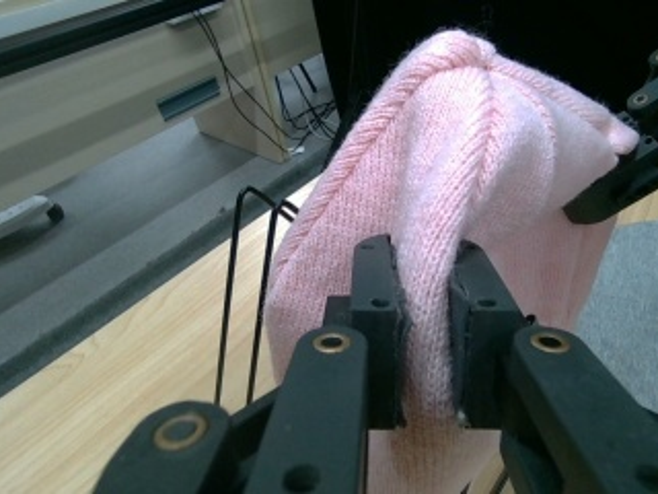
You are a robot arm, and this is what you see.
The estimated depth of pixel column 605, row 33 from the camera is 99 cm.
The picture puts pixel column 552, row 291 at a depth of 17 cm.
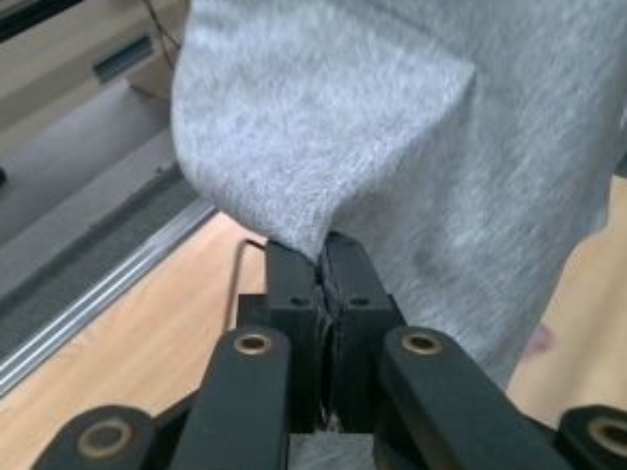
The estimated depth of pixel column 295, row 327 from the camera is 8 cm.
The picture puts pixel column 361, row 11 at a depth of 15 cm.
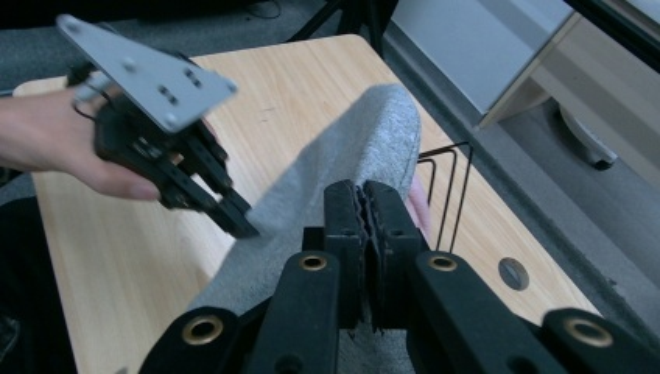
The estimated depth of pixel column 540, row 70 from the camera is 131 cm.
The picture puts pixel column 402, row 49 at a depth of 175 cm.
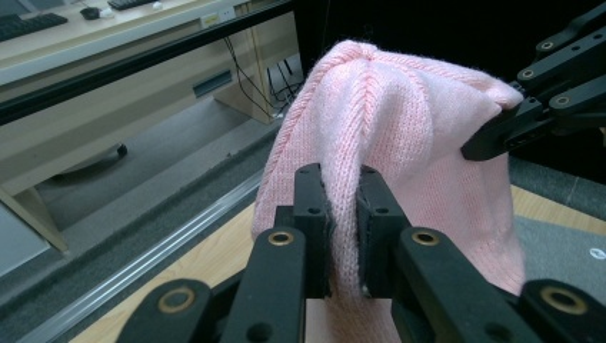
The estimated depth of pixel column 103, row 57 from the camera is 109 cm.
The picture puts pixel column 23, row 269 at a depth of 122 cm.
